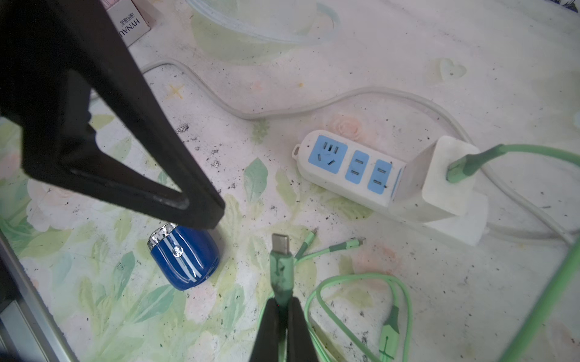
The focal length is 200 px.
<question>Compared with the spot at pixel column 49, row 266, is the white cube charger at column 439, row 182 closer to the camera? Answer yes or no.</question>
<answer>Yes</answer>
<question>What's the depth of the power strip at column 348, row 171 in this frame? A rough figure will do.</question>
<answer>22 centimetres</answer>
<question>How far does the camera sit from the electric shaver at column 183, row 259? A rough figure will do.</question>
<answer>19 centimetres</answer>
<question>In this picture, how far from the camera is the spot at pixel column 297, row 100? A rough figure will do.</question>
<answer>28 centimetres</answer>
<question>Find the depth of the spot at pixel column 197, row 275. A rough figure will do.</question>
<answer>19 centimetres</answer>
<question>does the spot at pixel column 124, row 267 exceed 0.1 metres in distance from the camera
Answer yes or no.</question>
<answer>Yes</answer>
